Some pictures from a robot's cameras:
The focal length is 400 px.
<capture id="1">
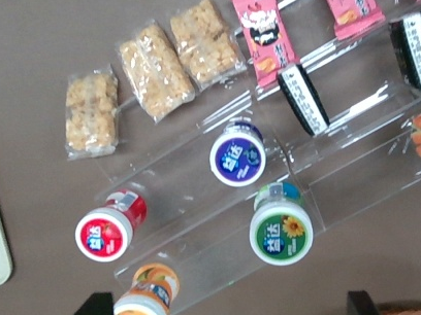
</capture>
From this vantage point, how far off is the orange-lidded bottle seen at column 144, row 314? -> 14.6 inches
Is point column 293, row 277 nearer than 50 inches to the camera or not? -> Yes
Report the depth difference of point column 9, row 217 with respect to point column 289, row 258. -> 11.5 inches
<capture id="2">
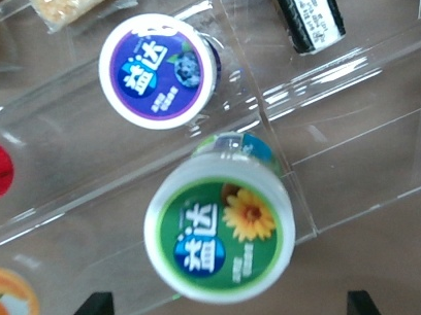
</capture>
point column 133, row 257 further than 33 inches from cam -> No
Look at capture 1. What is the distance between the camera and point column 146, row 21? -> 21.1 inches
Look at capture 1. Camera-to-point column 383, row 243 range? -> 22.1 inches
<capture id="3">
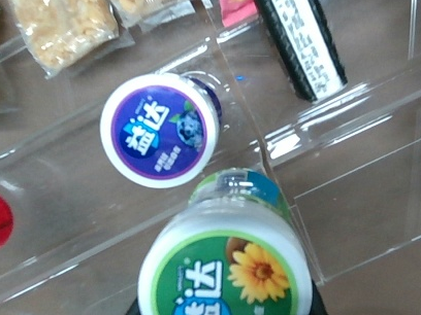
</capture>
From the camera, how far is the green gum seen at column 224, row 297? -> 4.8 inches
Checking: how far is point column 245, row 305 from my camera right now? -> 4.8 inches
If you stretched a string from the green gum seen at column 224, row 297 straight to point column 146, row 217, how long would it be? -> 10.6 inches
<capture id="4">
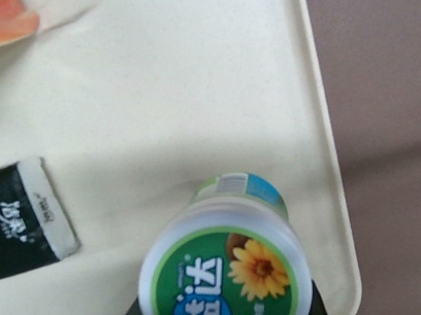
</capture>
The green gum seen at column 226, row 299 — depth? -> 4.8 inches
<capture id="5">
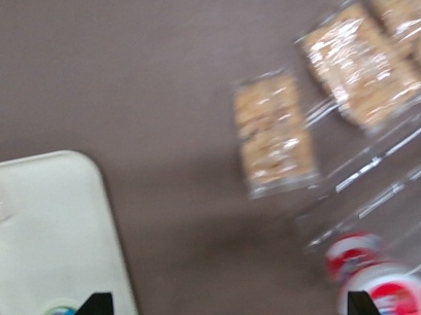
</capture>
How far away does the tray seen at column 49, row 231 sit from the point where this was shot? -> 17.4 inches
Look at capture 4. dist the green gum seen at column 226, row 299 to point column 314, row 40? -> 5.5 inches
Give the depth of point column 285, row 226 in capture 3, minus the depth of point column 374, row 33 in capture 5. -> -8.7 inches
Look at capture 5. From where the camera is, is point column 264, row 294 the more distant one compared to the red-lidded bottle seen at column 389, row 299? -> Yes
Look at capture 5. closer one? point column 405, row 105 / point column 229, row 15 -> Point column 405, row 105
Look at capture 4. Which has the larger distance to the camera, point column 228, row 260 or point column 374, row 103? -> Point column 374, row 103
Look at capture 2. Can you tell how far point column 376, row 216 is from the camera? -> 14.5 inches
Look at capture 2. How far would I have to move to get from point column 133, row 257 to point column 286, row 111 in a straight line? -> 8.2 inches
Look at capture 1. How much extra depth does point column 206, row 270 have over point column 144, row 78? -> 3.5 inches
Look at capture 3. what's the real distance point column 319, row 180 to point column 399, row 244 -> 4.0 inches
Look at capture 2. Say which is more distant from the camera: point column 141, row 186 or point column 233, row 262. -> Point column 141, row 186
